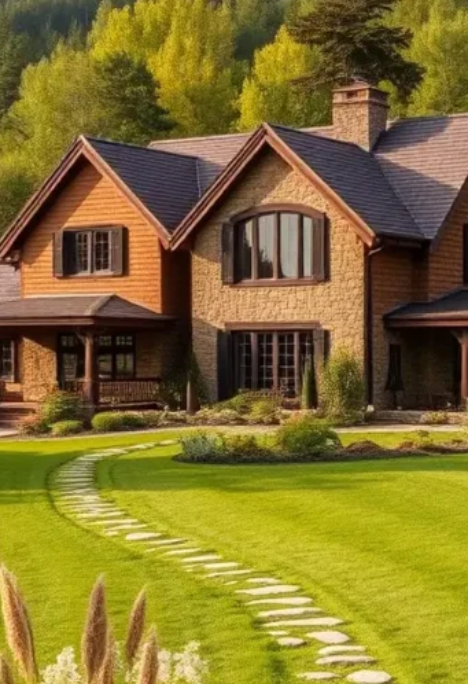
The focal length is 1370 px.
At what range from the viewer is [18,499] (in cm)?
1740

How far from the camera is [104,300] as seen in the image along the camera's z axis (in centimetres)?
3510

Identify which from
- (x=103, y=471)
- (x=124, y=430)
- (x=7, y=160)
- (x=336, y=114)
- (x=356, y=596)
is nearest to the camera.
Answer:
(x=356, y=596)

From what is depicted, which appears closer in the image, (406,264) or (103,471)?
(103,471)

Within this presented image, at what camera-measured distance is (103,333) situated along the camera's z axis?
1364 inches

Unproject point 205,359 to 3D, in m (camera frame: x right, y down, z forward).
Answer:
(-0.72, 0.43, 34.48)

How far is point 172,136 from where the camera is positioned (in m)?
66.4

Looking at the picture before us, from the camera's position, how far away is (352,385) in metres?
31.0

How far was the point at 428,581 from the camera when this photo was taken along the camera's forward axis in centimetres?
1061

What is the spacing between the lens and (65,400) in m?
31.8

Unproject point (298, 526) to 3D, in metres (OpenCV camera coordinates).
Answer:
(0.67, 1.93, 14.21)

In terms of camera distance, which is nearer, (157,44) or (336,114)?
(336,114)

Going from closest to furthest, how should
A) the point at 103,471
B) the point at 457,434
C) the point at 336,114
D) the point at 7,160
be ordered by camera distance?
the point at 103,471 < the point at 457,434 < the point at 336,114 < the point at 7,160

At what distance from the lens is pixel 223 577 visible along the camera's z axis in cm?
1135

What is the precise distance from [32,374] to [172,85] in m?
31.0

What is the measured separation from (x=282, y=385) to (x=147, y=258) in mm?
5297

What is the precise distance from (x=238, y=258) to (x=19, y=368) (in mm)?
7433

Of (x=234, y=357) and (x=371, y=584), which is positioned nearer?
(x=371, y=584)

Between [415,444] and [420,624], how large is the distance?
14294 mm

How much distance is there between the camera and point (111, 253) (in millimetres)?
36374

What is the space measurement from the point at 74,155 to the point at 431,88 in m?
36.4

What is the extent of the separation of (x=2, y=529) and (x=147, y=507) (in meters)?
2.33

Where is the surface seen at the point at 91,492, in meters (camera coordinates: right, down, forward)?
(-1.88, 1.99, 18.09)
